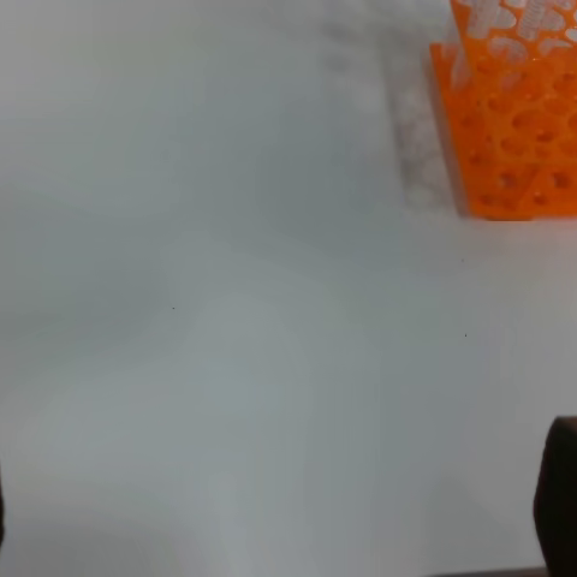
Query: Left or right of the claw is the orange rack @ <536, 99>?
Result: Going by the photo, right.
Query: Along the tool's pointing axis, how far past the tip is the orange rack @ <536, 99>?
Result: I'd say 38.4 cm.
